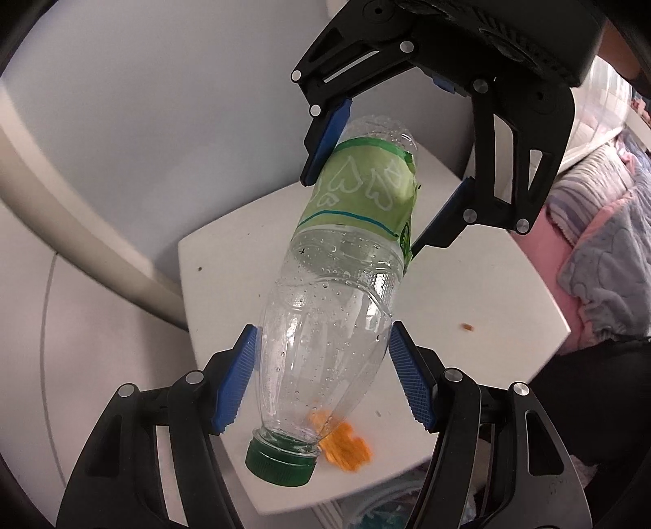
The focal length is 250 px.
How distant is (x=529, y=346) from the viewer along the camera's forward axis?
20.5 cm

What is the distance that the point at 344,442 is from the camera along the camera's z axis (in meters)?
0.193

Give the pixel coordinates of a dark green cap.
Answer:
[280,464]

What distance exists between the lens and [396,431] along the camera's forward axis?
0.641 feet

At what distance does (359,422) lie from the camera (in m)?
0.205

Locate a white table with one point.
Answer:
(468,285)

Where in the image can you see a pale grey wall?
(183, 102)

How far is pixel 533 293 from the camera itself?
233 millimetres

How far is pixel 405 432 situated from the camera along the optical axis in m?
0.193
